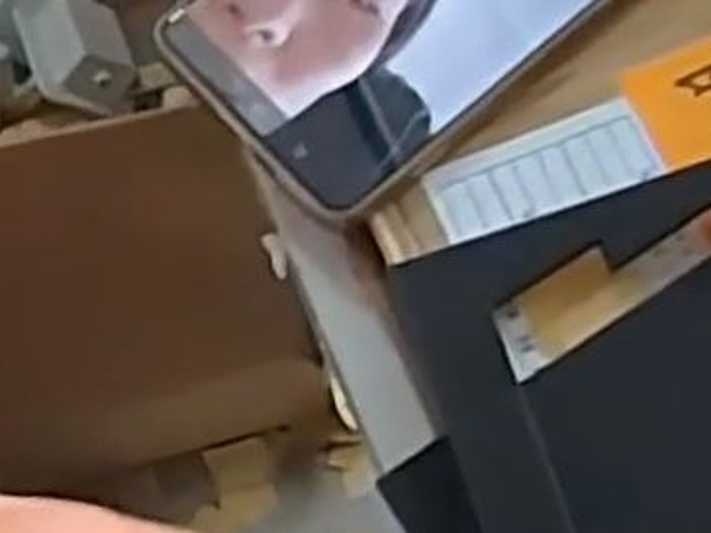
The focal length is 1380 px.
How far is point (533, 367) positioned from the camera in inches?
13.24

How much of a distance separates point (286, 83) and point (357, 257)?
0.159 feet

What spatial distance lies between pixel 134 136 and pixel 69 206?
0.04 metres

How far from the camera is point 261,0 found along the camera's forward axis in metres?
0.36

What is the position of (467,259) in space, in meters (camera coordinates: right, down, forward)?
(0.027, -0.002, 0.336)

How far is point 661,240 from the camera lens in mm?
340

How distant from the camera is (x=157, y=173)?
1.796ft

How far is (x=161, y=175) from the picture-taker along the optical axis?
1.802ft

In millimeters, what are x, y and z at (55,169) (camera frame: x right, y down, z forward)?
(-115, -37, 529)

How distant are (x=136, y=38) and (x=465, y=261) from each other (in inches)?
21.78

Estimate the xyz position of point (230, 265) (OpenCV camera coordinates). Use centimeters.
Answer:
(-5.3, 0.0, 58.9)

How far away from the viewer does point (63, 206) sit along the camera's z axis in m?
0.54

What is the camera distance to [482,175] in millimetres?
356

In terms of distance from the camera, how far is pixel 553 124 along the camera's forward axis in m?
0.36

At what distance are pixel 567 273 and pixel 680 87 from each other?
0.06m

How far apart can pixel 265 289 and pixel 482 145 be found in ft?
0.84

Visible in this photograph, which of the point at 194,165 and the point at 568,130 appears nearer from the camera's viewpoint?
the point at 568,130

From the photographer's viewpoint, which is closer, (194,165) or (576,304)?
(576,304)

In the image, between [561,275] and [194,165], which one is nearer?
[561,275]

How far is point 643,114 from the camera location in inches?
14.25
